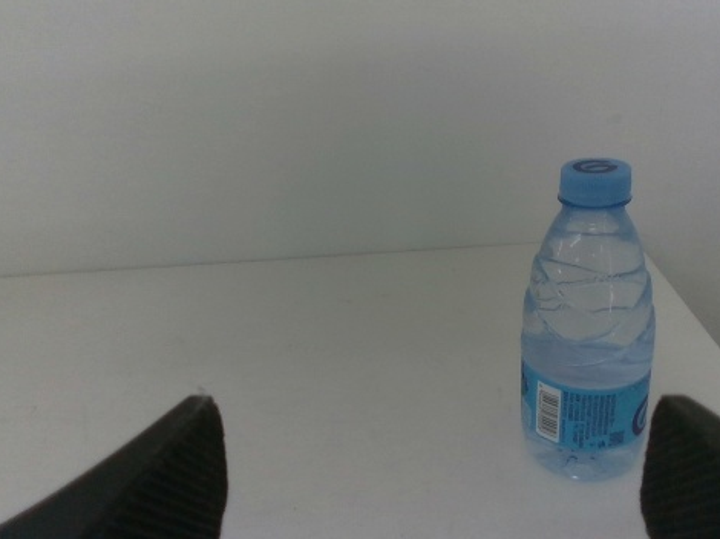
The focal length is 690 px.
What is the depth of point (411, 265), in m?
0.620
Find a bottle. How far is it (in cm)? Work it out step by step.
Pixel: (587, 331)
Opposite edges: (578, 480), (599, 159)
Apparent span = √((599 − 578)² + (480 − 159)²) = 322 px
Real span ≈ 16.6 cm
Depth = focal length × real span / apparent span = 690 × 16.6 / 322 = 35.6 cm
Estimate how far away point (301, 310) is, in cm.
55.1
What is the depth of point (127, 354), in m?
0.499
